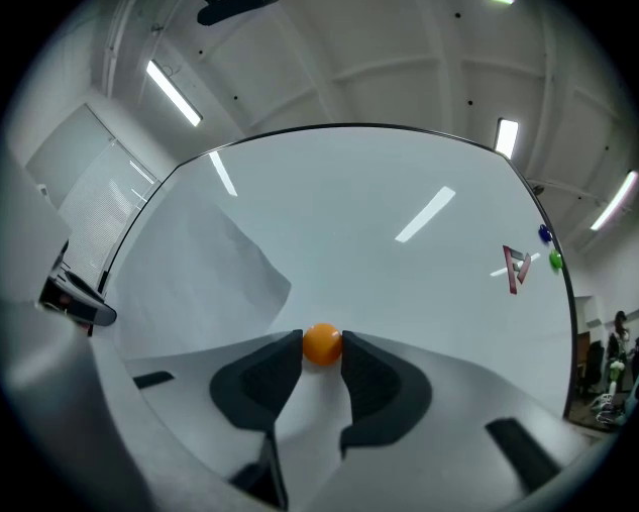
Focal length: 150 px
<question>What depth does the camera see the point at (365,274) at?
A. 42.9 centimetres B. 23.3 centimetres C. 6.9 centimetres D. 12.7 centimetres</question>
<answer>D</answer>
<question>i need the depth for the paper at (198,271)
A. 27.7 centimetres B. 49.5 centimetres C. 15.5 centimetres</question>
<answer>C</answer>
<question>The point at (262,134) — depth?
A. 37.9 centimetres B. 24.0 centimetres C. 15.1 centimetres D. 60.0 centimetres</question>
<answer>A</answer>
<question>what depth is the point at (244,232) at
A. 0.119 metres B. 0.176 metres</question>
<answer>B</answer>
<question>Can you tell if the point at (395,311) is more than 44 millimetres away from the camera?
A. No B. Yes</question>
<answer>B</answer>
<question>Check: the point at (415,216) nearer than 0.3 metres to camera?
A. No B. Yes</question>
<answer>B</answer>
